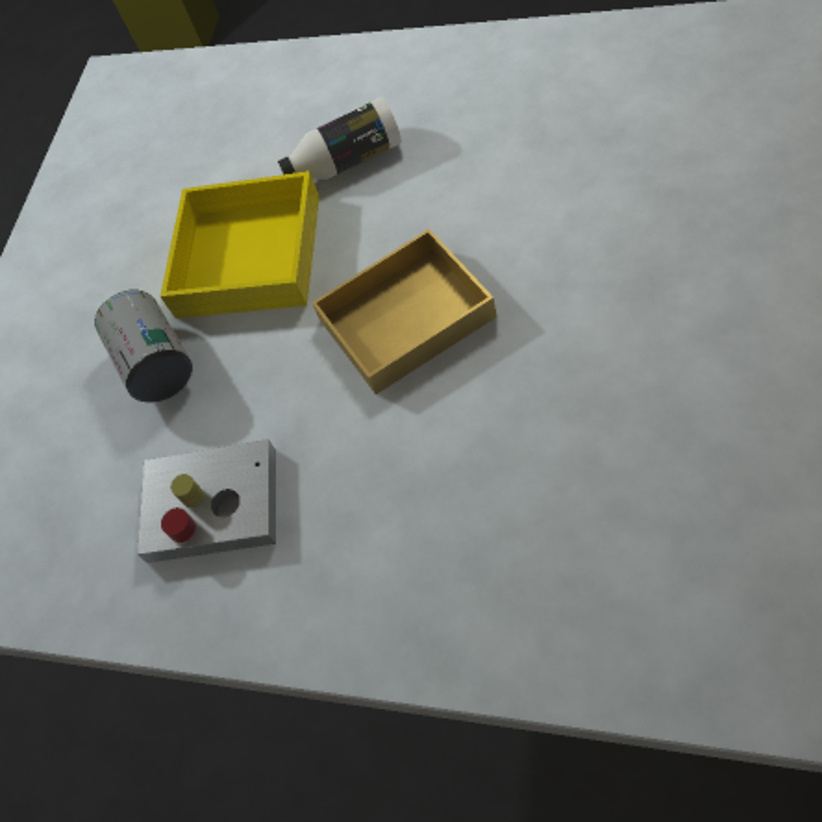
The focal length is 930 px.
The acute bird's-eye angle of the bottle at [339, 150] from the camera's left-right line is 23°.
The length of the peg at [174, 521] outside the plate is 1.9 cm.
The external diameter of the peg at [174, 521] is 2.9 cm.
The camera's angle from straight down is 33°.
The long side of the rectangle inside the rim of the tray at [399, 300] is 14.3 cm.
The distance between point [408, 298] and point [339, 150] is 21.3 cm.
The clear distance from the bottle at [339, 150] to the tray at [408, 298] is 15.3 cm.
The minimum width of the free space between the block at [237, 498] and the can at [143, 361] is 7.3 cm.
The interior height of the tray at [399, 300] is 2.9 cm.
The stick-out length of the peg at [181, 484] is 2.7 cm.
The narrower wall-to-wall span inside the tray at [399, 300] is 11.4 cm.
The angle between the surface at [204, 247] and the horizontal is 0°.
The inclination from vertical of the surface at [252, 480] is 90°.
